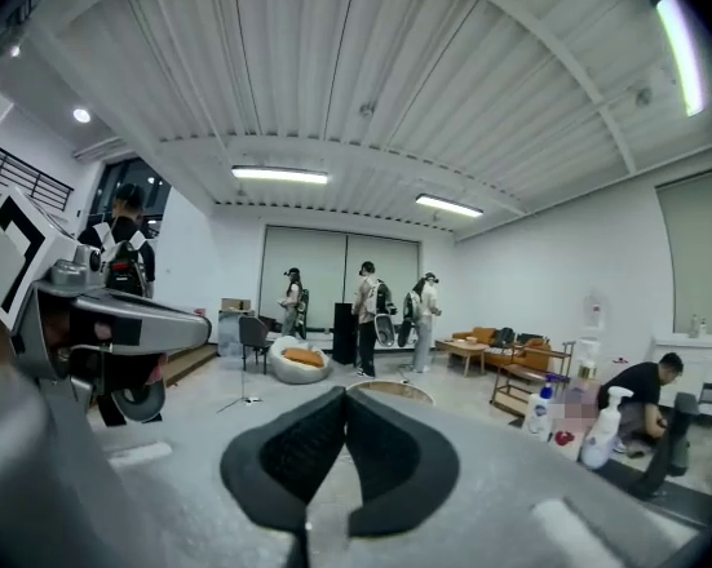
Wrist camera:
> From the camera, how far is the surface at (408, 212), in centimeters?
385.8 cm from the camera.
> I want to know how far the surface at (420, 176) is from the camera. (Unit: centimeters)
About 232.9 cm from the camera.
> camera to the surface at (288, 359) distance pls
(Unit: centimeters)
Estimated at 235.2 cm.
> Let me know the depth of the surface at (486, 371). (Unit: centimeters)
291.1 cm from the camera.
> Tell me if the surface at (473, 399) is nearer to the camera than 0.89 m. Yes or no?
No.
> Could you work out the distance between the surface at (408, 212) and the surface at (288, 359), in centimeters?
That's roughly 347.8 cm.
